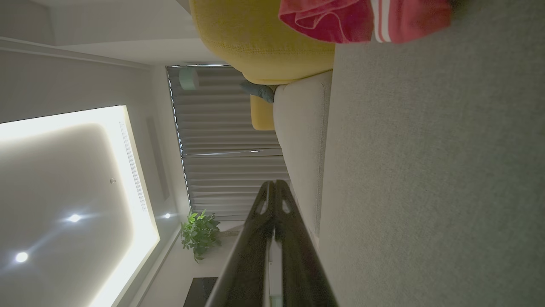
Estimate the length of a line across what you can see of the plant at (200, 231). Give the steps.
Actual size ≈ 64.6 cm
Edge pixels: (188, 216), (211, 246)
Apparent size = √((211 − 188)² + (246 − 216)²) = 38 px
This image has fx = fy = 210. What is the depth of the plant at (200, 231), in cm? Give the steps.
Distance from the camera = focal length × actual size ÷ apparent size = 210 × 64.6 ÷ 38 = 357.0 cm
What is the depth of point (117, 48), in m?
1.807
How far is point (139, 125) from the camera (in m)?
3.019
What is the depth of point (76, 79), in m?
1.988
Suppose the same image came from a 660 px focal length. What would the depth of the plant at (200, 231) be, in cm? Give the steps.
Distance from the camera = focal length × actual size ÷ apparent size = 660 × 64.6 ÷ 38 = 1122.0 cm
